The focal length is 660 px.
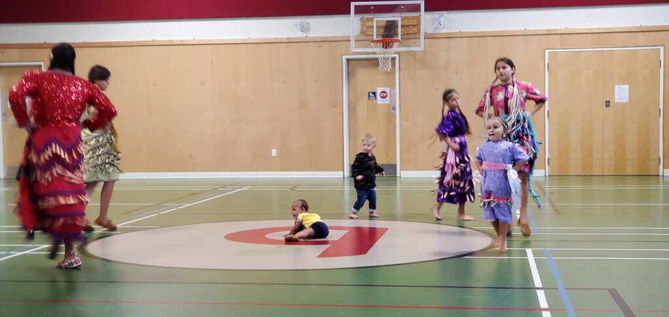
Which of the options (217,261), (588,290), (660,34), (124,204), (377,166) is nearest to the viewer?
(588,290)

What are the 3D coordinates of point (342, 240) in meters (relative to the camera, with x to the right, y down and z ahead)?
(0.07, 0.72, 5.73)

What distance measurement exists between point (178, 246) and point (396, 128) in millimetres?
9281

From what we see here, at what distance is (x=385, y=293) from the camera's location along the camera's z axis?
12.6ft

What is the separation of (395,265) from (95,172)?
133 inches

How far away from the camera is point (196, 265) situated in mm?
4773

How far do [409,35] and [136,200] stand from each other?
6987 millimetres

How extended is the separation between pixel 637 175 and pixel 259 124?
26.7ft

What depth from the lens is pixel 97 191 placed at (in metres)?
11.6

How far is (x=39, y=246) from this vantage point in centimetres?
579

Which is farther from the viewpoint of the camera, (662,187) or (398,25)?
(398,25)

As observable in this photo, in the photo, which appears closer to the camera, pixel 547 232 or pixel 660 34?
pixel 547 232

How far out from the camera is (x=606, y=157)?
13.7 m

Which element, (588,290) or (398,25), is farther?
(398,25)

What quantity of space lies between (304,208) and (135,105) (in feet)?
33.4

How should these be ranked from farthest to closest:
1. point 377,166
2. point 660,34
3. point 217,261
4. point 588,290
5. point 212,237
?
1. point 660,34
2. point 377,166
3. point 212,237
4. point 217,261
5. point 588,290

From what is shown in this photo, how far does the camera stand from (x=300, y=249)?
5348mm

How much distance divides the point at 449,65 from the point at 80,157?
10.6 meters

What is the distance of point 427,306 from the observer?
3.58 meters

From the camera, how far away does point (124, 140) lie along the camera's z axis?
49.6 ft

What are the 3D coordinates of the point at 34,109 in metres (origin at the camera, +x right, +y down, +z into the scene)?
(-2.01, -0.33, 4.39)

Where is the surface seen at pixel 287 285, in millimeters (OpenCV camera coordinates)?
(-298, 797, 4121)

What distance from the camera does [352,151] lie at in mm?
14578
